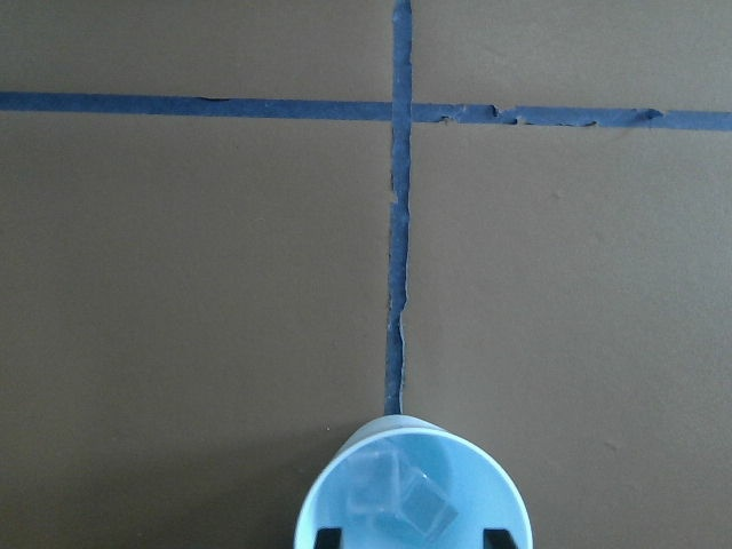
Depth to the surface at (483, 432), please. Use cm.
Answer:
approx. 25.7 centimeters
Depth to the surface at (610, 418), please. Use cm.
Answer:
approx. 25.7 centimeters
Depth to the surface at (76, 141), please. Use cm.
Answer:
approx. 26.6 centimeters
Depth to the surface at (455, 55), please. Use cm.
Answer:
approx. 27.1 centimeters
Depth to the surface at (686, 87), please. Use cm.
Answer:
approx. 27.1 centimeters
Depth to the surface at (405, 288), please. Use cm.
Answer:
approx. 26.1 centimeters
